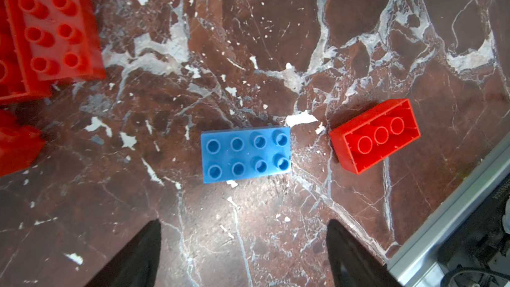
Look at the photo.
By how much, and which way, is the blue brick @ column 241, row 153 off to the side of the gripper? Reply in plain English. It's 0.001 m to the left.
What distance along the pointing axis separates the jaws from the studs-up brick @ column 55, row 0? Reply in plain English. Around 0.074 m forward.
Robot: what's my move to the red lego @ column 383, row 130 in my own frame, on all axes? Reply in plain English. Roughly 0.111 m to the right, 0.001 m up and 0.080 m forward.
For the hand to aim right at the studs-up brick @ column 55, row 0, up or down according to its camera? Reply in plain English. In the picture, up.
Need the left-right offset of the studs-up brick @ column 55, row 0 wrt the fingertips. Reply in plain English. Around 0.109 m to the left.
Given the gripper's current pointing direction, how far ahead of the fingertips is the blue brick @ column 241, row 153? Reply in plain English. Looks like 0.056 m.
